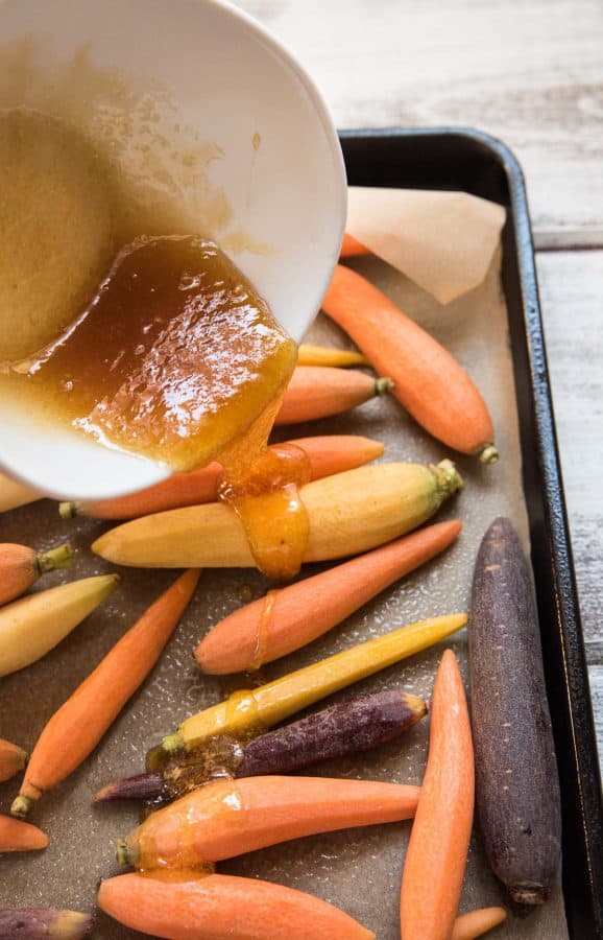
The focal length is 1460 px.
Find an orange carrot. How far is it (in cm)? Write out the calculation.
Location: (211, 475)
Edge pixels: (64, 516), (380, 444)
Apparent size = √((380 - 64)² + (516 - 444)²) = 324 px
Actual size ≈ 13.0 cm
Depth = focal length × actual size / apparent size = 1460 × 13.0 / 324 = 58.6 cm
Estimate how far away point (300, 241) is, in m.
0.51
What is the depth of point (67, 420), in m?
0.50
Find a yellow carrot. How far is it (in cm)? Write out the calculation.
Location: (323, 501)
Edge pixels: (101, 555), (461, 486)
Apparent size = √((461 - 101)² + (555 - 486)²) = 367 px
Actual size ≈ 14.5 cm
Depth = focal length × actual size / apparent size = 1460 × 14.5 / 367 = 57.7 cm
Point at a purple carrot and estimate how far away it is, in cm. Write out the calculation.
Location: (298, 743)
Edge pixels: (95, 799), (424, 705)
Apparent size = √((424 - 95)² + (799 - 705)²) = 342 px
Actual size ≈ 12.7 cm
Depth = focal length × actual size / apparent size = 1460 × 12.7 / 342 = 54.2 cm
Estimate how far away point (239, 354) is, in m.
0.51
